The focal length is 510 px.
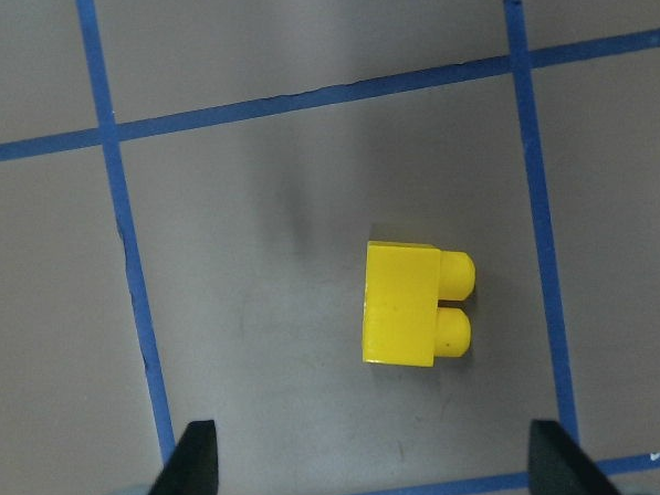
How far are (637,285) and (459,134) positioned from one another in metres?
0.133

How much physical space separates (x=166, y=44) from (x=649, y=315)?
12.43 inches

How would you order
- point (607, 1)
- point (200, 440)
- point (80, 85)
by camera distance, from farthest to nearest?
1. point (80, 85)
2. point (607, 1)
3. point (200, 440)

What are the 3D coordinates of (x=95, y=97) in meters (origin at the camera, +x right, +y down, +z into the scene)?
(-0.135, -0.086, 0.297)

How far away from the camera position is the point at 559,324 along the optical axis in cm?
29.3

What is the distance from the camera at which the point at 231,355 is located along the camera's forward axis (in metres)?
0.308

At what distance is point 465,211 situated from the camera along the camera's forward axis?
0.290 meters

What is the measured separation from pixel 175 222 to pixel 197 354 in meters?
0.080

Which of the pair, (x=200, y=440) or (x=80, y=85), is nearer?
(x=200, y=440)

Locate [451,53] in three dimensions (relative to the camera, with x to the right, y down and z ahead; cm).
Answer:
(6.7, -10.7, 28.2)

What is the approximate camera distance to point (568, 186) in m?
0.285

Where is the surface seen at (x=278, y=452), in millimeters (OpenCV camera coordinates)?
(-32, 125, 312)

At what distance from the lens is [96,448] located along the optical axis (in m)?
0.320

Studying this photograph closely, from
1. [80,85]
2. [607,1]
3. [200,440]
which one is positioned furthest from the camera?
[80,85]

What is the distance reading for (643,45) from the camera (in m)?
0.276

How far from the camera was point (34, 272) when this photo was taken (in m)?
0.311

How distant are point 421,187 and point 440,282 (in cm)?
5.8

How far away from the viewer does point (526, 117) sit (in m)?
0.283

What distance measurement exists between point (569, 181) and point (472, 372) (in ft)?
0.402

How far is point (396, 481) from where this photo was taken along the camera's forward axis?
30.9cm

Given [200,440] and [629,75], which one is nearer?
[200,440]

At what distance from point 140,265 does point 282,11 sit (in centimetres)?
16.8

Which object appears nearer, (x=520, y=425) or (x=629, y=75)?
(x=629, y=75)
